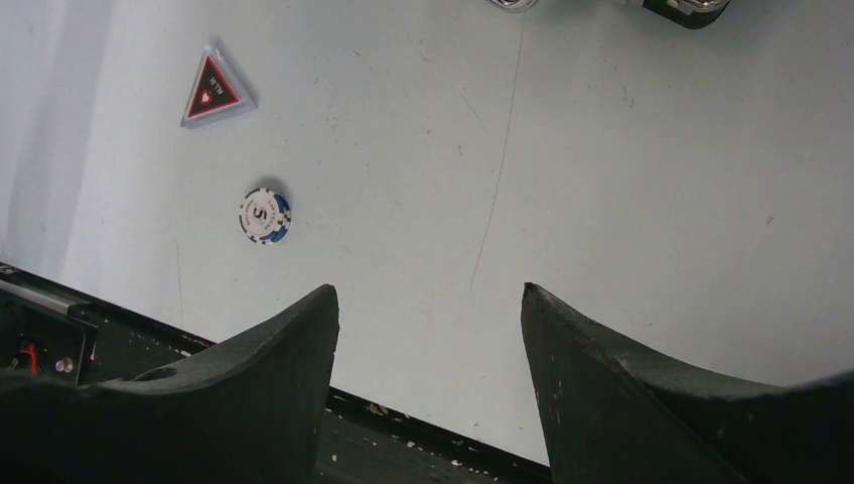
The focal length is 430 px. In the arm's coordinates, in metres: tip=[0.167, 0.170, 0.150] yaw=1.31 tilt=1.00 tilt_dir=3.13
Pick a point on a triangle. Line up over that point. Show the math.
Triangle: at (221, 100)
Going straight down, the gripper lands at: (506, 284)
Gap right in the image ~ -0.223 m
Gap up in the image ~ 0.145 m
Image right, in the arm's axes = (cos(yaw), sin(yaw)) = (cos(1.31), sin(1.31)) = (0.258, 0.966)
Image up, in the arm's axes = (-sin(yaw), cos(yaw)) = (-0.966, 0.258)
Move = gap right * image right + gap up * image up = -0.223 * (0.258, 0.966) + 0.145 * (-0.966, 0.258) = (-0.198, -0.178) m
Target = tip + move = (0.167, 0.170) + (-0.198, -0.178) = (-0.031, -0.008) m
Length of the move = sqrt((-0.198)**2 + (-0.178)**2) = 0.266 m
Lined up already (within 0.02 m)? 0.266 >= 0.02, so no
